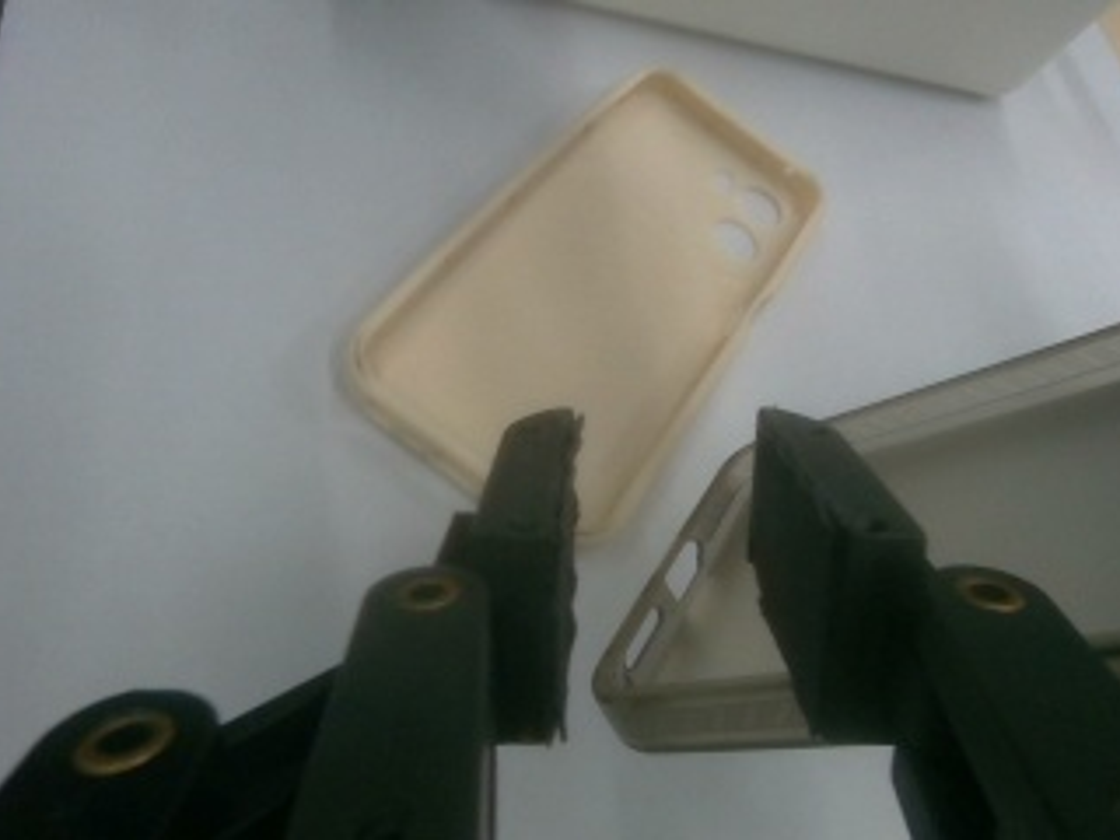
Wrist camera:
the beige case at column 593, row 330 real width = 8.1 cm
